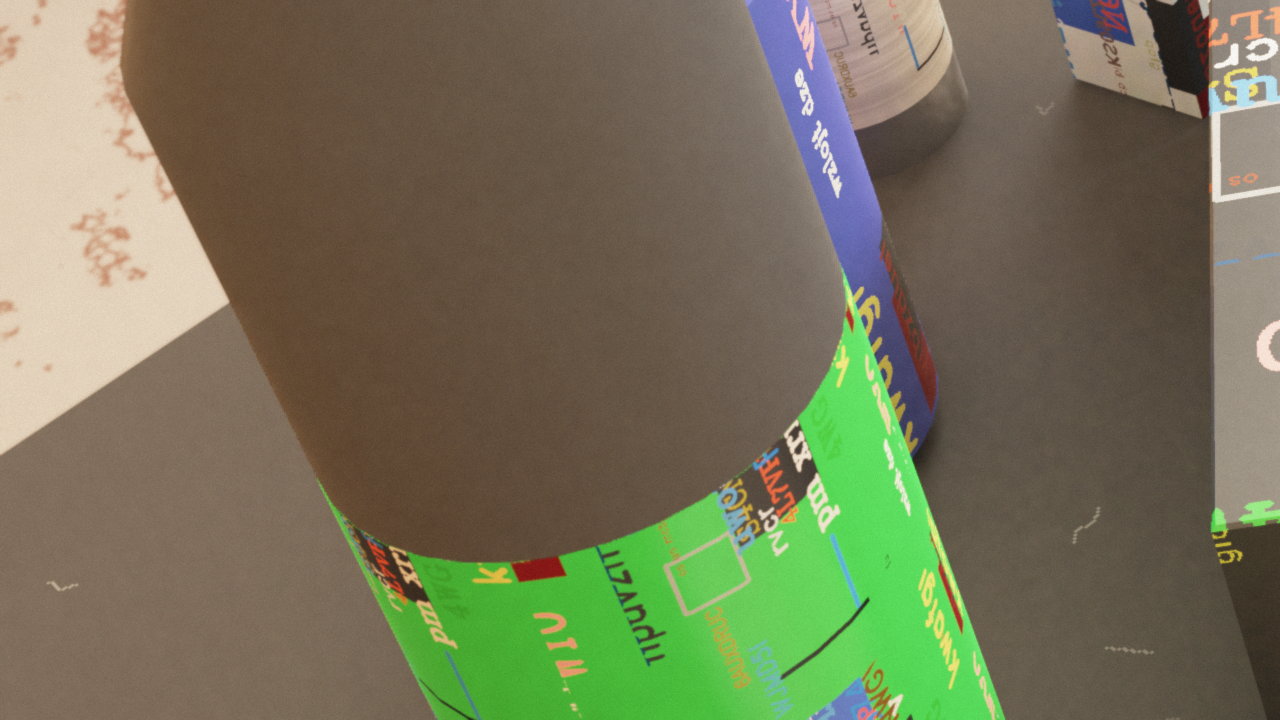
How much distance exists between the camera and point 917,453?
0.79m

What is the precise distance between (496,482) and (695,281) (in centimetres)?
4.2

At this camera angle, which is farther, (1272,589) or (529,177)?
(1272,589)

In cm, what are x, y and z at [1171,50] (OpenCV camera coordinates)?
(11.6, -6.8, 83.0)

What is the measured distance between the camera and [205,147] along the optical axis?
523 mm

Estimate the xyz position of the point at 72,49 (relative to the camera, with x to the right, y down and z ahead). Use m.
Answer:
(-0.349, -0.191, 2.339)

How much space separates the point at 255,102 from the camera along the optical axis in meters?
0.52

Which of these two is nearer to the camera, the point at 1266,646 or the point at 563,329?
the point at 563,329

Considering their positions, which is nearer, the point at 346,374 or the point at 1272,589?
the point at 346,374

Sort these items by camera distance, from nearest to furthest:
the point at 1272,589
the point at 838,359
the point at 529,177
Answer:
the point at 529,177 → the point at 838,359 → the point at 1272,589

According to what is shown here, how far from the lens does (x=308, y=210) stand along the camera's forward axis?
1.707 ft

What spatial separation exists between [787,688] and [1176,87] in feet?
0.96

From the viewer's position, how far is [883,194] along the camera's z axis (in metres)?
0.85

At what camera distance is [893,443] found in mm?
597

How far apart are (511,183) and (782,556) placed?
8.6 cm

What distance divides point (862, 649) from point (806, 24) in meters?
0.17

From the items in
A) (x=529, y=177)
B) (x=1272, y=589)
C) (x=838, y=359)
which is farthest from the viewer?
(x=1272, y=589)

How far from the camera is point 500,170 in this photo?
1.689 feet

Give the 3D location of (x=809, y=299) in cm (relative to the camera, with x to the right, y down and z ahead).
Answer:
(2.5, -0.9, 56.4)

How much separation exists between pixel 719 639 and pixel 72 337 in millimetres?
1575

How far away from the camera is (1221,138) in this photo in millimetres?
712

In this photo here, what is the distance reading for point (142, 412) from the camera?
87.9 centimetres

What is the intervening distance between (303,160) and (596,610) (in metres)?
0.09
